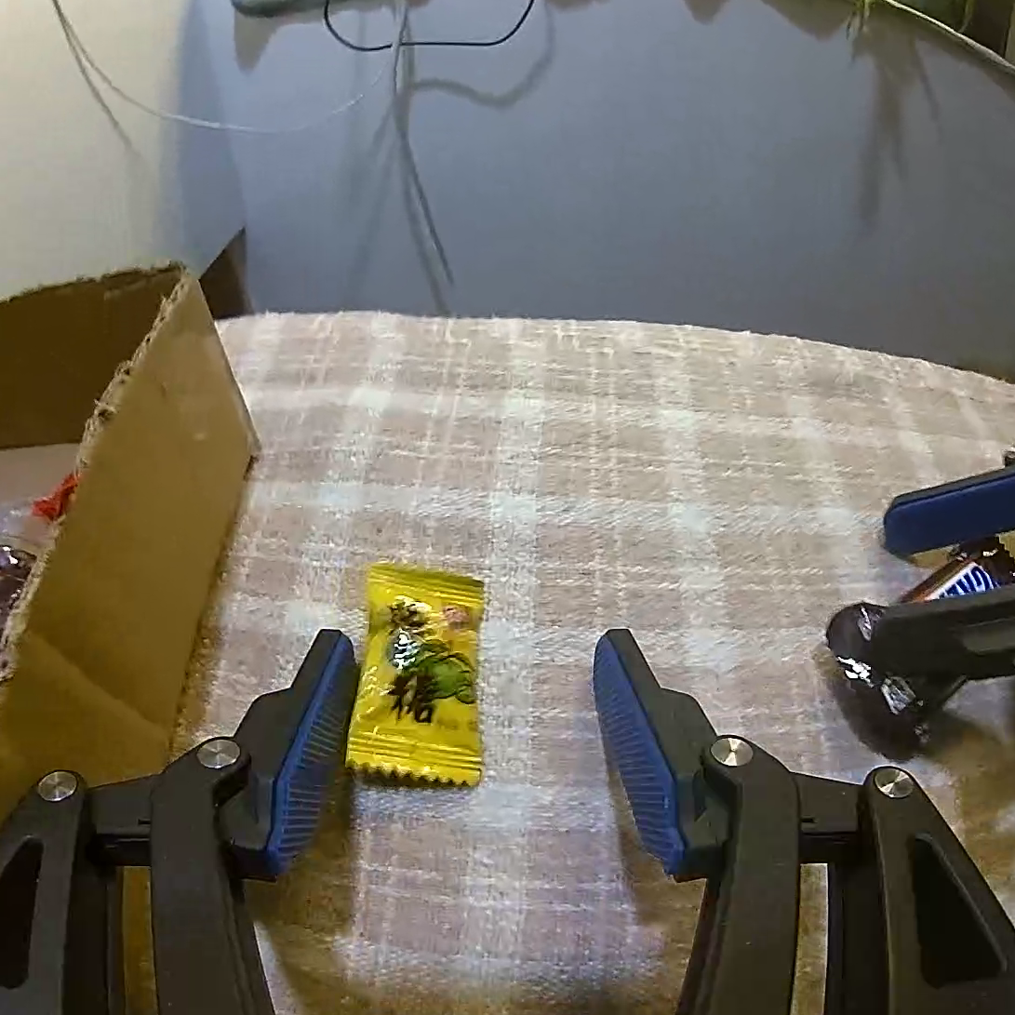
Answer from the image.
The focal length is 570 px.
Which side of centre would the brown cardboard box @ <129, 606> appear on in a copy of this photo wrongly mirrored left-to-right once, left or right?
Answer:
right
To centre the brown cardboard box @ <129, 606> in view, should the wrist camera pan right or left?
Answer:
left
